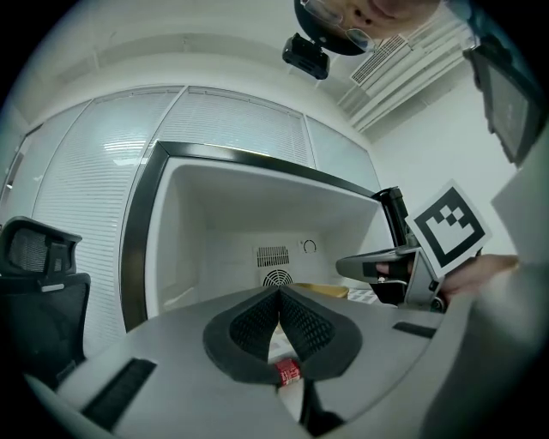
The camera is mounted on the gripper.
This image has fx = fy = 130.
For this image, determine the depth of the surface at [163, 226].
About 3.7 in.

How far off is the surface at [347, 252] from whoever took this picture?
About 12.3 in.

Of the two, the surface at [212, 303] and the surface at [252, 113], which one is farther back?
The surface at [252, 113].

